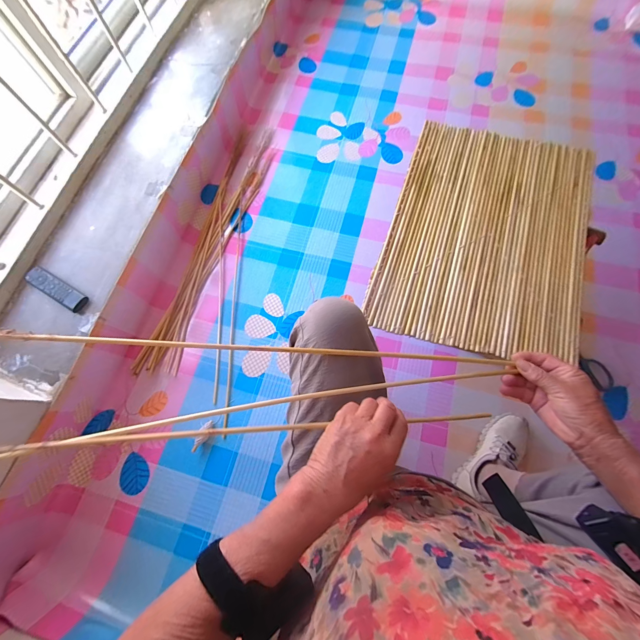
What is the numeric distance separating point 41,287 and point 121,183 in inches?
12.55

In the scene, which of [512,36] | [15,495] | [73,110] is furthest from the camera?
[512,36]

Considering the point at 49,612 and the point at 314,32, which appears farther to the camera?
the point at 314,32

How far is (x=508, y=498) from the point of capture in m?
0.424

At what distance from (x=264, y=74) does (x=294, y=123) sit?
0.255 meters

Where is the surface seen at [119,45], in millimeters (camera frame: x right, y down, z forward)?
(-552, -755, 805)

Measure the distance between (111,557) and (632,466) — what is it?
36.11 inches

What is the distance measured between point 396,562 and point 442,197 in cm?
58.3

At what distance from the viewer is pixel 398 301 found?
52.1cm

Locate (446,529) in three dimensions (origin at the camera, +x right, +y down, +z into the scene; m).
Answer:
(0.112, 0.186, 0.260)

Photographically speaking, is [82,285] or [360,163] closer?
[82,285]

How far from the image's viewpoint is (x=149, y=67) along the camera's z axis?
0.859 m

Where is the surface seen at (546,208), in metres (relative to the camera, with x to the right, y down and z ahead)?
(0.423, -0.209, 0.547)

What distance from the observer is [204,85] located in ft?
2.819

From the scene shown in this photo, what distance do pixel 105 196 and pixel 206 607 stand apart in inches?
34.83

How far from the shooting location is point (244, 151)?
0.953m

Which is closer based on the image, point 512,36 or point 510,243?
point 510,243

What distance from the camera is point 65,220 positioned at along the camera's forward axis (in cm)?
73.0

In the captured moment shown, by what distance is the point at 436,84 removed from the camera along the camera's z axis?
1.014 m

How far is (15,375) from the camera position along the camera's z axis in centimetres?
61.7

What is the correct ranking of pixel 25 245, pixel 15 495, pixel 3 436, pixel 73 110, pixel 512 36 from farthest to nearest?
pixel 512 36 → pixel 73 110 → pixel 25 245 → pixel 15 495 → pixel 3 436

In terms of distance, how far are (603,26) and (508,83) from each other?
1.364ft

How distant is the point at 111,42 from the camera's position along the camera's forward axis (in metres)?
0.769
